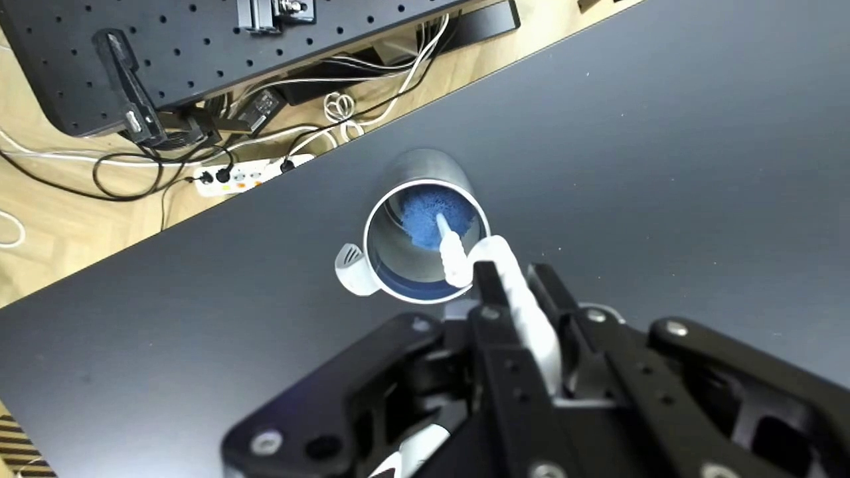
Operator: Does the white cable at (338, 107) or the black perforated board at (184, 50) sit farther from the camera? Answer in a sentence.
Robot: My answer is the white cable.
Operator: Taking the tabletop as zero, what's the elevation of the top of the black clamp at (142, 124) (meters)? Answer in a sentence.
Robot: It reaches 0.085 m.
